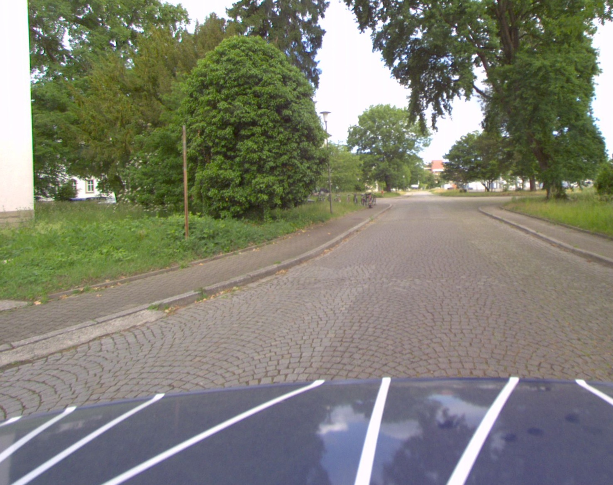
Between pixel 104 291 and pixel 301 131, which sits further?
pixel 301 131

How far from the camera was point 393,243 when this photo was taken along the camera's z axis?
11.1 meters

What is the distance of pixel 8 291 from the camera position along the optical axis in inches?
278

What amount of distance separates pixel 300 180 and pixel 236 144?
2.43 metres

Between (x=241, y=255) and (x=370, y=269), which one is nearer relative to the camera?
(x=370, y=269)

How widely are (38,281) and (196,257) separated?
2.58 metres

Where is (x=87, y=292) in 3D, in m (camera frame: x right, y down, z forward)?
(-3.34, 0.72, 7.07)

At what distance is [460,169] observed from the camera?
202 ft

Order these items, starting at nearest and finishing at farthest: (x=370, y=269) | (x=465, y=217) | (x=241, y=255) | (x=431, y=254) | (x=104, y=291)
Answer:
(x=104, y=291)
(x=370, y=269)
(x=431, y=254)
(x=241, y=255)
(x=465, y=217)

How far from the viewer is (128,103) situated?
816 inches

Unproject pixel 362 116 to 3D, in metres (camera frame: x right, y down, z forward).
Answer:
(10.54, -23.55, 68.49)

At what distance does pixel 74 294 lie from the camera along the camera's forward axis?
697 centimetres

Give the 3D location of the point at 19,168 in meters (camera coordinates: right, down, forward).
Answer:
(-12.15, -3.43, 19.30)

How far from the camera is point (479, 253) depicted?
8727mm

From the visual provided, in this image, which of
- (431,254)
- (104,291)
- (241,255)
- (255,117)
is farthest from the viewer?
(255,117)

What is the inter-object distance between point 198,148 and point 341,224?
719cm

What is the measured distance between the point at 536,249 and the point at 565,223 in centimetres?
413

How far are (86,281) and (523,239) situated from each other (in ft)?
35.6

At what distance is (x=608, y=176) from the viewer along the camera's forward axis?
1597 cm

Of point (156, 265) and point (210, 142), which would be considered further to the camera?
point (210, 142)

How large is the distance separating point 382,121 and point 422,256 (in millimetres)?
61514

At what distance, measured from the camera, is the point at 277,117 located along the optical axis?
44.3 feet

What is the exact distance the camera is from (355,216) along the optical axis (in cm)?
2159
